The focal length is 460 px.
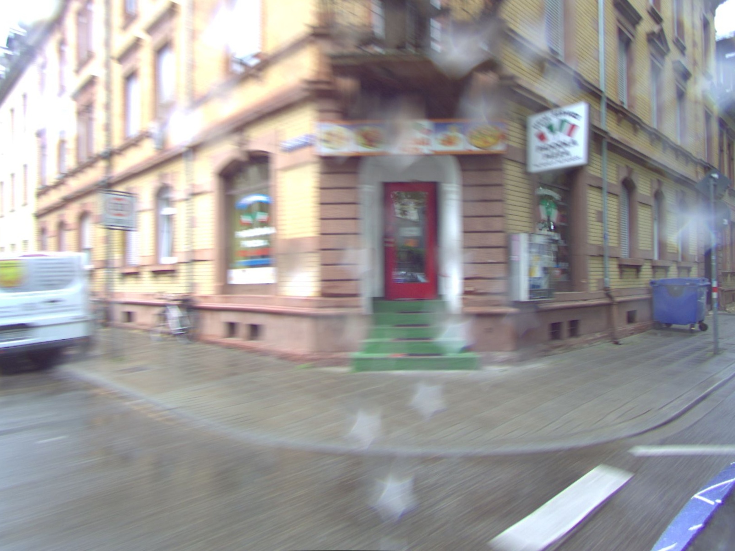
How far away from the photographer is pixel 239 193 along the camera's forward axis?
375 inches

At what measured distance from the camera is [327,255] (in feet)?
23.1

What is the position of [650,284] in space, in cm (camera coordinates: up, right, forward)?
(-21, 717, 1203)

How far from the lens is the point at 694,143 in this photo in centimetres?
1558

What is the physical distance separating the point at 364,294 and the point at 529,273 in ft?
8.27

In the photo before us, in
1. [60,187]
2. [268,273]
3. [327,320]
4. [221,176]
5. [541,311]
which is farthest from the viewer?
[60,187]

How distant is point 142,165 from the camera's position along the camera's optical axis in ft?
37.8

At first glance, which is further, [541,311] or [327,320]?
[541,311]

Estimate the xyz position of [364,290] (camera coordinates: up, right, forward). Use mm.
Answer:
(-229, -59, 7100)

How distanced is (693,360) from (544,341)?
2.28m

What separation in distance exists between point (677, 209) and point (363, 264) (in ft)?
38.0

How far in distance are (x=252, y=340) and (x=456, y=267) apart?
381cm

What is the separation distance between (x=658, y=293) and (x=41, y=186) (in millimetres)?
22048

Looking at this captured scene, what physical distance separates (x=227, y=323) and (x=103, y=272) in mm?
6919

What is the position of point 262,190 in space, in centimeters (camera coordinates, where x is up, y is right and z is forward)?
(155, -200, 854)

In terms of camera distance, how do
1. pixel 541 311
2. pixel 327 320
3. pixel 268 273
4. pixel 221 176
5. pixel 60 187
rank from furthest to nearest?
pixel 60 187 > pixel 221 176 > pixel 268 273 > pixel 541 311 > pixel 327 320

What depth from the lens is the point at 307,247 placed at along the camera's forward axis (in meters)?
7.33

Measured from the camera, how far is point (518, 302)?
7.38m

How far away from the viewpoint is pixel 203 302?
371 inches

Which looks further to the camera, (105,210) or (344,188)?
(105,210)

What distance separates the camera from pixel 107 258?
13.2 metres

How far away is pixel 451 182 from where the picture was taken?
287 inches

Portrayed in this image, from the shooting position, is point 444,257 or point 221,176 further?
point 221,176
